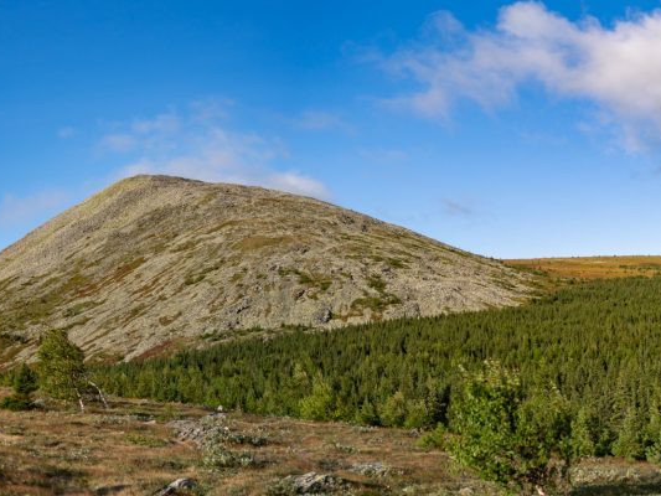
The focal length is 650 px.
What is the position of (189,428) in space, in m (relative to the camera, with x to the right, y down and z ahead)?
(-16.64, 21.37, 77.29)

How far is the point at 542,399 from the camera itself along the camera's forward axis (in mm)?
39183

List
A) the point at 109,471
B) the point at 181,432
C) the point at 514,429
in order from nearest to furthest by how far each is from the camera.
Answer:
the point at 514,429 → the point at 109,471 → the point at 181,432

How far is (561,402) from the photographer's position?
39.5 metres

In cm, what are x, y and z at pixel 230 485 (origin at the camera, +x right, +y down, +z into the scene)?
(-663, 1575, 4331)

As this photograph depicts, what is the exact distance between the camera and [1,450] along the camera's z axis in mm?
49003

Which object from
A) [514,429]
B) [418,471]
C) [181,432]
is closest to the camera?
[514,429]

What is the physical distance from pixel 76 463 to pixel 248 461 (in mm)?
13971

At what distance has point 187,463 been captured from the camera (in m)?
53.5

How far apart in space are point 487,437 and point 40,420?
56.5 meters

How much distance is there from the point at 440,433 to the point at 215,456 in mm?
33371

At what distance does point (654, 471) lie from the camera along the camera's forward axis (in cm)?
6123

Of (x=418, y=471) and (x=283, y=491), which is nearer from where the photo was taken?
(x=283, y=491)

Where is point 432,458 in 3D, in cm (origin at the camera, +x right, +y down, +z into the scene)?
(1109, 2292, 7102)

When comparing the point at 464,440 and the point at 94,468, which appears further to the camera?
the point at 94,468

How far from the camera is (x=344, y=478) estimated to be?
50007 mm

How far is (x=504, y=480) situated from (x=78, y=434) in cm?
4529

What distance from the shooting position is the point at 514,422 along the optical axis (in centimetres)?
3801

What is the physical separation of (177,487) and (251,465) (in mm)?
14762

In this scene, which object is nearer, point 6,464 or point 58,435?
point 6,464

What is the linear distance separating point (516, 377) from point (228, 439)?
4085cm

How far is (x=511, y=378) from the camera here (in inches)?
1517

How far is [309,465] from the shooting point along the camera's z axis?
187ft
